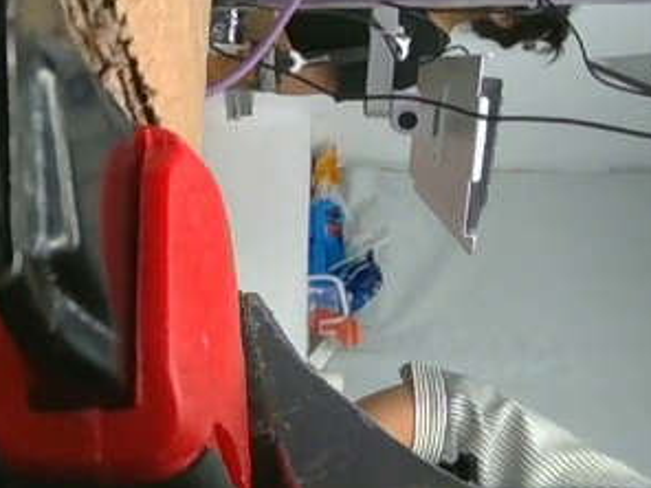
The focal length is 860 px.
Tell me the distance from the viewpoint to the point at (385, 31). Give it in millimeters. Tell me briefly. In this image, the depth of the point at (385, 31) is roughly 983 mm.
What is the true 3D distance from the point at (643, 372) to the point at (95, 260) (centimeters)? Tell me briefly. distance from the point at (643, 372) to the point at (95, 260) is roughly 315.6 cm
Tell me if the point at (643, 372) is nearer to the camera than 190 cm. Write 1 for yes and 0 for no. 0
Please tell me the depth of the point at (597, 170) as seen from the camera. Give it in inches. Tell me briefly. The point at (597, 170) appears at a camera distance of 138.4 in.
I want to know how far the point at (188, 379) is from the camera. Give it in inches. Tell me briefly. The estimated depth of the point at (188, 379) from the camera is 2.7 in.
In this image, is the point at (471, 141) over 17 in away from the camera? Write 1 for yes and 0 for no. 1
